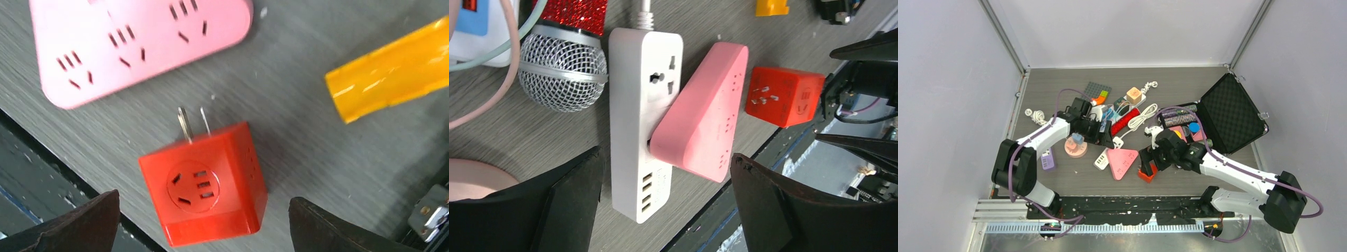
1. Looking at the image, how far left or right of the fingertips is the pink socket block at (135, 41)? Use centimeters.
left 4.1 cm
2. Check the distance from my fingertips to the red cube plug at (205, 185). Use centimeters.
about 1.7 cm
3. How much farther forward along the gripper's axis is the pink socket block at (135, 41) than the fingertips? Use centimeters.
about 9.0 cm
